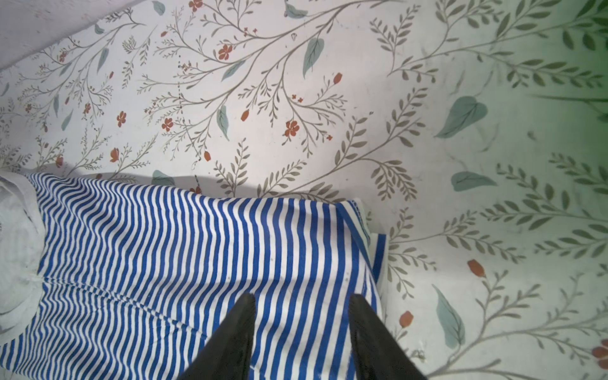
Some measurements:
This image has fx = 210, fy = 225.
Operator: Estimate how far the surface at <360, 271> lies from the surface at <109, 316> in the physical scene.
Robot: 24.8 cm
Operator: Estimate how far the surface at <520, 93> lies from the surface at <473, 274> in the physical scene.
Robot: 10.6 cm
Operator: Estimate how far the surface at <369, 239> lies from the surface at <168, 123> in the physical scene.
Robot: 22.1 cm
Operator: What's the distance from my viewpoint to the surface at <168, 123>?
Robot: 22.1 cm
